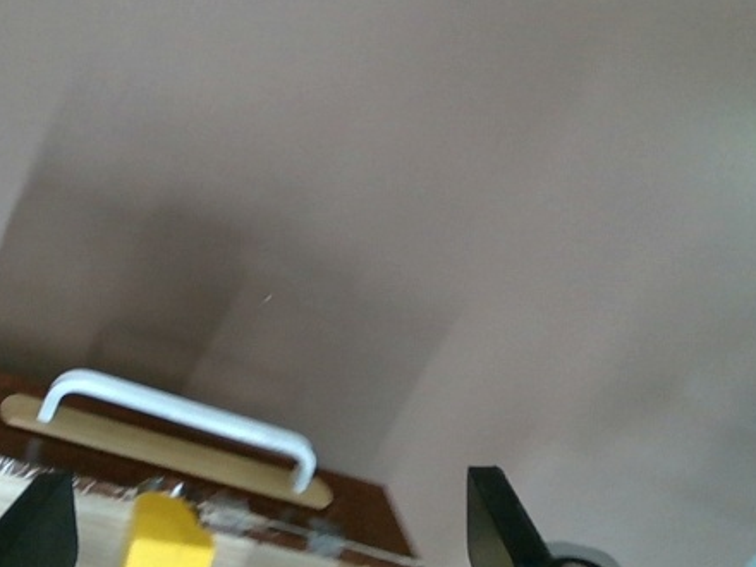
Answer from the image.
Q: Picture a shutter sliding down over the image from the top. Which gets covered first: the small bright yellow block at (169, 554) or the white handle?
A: the white handle
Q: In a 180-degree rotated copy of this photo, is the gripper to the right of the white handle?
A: no
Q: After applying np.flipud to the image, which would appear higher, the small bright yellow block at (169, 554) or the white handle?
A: the small bright yellow block
